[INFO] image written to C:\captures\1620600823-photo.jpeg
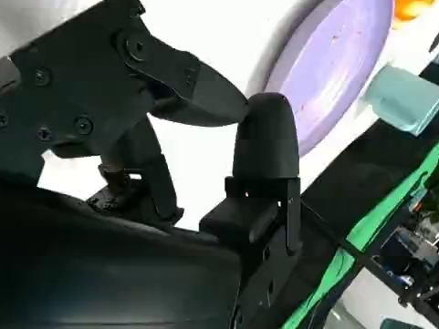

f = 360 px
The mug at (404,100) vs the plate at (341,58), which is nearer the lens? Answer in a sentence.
The plate is in front.
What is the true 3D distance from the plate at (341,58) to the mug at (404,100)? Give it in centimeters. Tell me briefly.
Estimated: 18.6 centimetres.
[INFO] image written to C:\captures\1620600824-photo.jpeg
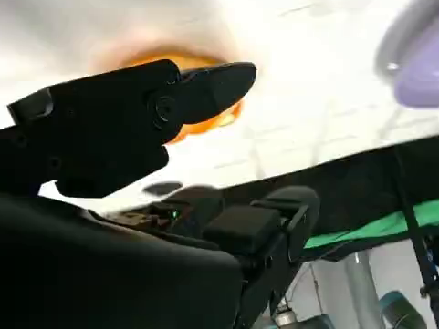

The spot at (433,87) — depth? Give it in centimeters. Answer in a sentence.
Its depth is about 31.9 centimetres.
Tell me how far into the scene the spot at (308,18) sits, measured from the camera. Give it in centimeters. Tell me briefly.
22.2 centimetres from the camera.
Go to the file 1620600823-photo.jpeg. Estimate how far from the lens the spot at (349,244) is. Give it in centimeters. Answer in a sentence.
It's 87.6 centimetres away.
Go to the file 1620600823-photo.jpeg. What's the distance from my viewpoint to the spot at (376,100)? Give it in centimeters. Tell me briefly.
52.2 centimetres or so.
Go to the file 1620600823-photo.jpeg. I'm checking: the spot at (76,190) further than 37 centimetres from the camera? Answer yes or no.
No.
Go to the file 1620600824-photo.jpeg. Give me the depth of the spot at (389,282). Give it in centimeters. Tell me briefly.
155.9 centimetres, roughly.
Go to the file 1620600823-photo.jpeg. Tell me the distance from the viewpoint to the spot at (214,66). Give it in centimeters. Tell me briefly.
24.7 centimetres from the camera.
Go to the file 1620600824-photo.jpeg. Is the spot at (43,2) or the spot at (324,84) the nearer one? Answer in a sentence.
The nearer one is the spot at (43,2).
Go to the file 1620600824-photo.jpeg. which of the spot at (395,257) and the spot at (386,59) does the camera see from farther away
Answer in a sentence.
The spot at (395,257) is further away.
